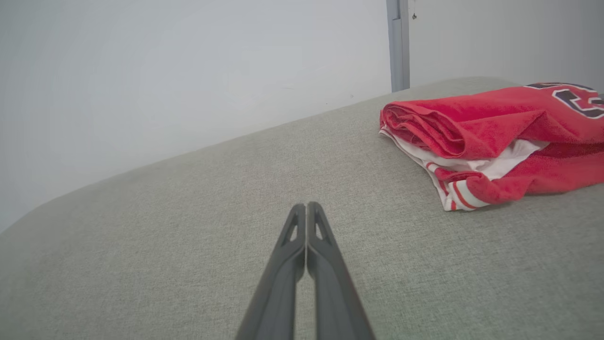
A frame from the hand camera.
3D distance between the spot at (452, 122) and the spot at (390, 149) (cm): 8.6
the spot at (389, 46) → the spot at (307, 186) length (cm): 47.0
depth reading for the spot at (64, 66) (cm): 49.3
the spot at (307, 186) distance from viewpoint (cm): 25.9
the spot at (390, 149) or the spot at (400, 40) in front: spot at (390, 149)
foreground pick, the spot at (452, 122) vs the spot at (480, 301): spot at (480, 301)
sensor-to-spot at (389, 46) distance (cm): 54.8
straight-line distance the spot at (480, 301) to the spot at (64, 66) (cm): 79.6
